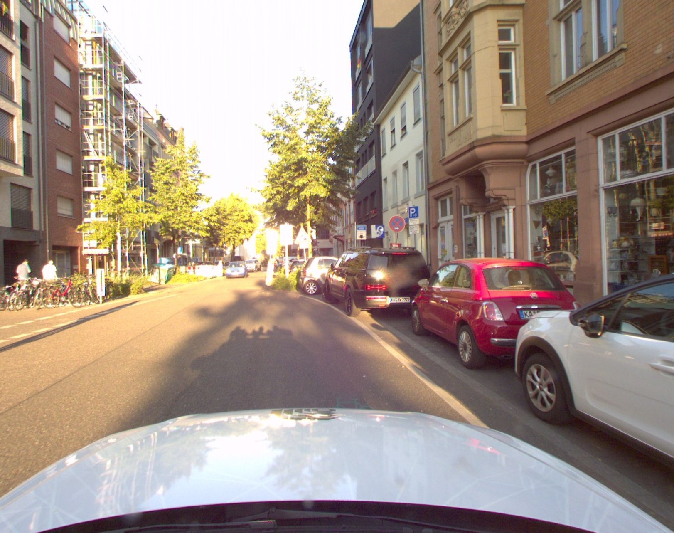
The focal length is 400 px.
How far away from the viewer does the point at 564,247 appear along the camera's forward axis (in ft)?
36.9

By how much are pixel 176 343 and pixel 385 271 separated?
4838mm

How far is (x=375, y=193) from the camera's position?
2893 centimetres

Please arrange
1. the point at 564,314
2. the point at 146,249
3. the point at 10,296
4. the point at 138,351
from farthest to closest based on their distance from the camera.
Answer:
the point at 146,249 > the point at 10,296 > the point at 138,351 > the point at 564,314

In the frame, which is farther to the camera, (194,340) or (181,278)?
(181,278)

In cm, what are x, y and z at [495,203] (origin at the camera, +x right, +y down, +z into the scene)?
(473, -192, 1281)

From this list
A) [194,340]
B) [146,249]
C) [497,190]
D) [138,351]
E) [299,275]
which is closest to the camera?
[138,351]

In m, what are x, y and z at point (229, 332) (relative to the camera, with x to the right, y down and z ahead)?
(-2.22, 1.32, 8.05)

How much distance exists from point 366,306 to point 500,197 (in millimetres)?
5303

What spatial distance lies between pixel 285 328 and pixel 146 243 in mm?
27936

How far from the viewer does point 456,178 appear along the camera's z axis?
13.3 metres

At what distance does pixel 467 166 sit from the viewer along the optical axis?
12.4 metres

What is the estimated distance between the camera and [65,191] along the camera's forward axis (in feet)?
76.7

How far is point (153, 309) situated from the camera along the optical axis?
12.1 meters

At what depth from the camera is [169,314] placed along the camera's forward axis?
10562mm

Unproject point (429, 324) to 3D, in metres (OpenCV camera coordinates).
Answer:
(1.58, 1.00, 7.35)

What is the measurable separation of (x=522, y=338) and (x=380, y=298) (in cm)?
530

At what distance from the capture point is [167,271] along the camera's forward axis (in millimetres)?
26570

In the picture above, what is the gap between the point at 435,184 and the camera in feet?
57.7

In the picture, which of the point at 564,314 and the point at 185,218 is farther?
the point at 185,218

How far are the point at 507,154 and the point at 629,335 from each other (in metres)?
9.24

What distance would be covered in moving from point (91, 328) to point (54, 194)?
18.1 meters

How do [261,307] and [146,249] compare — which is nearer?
[261,307]
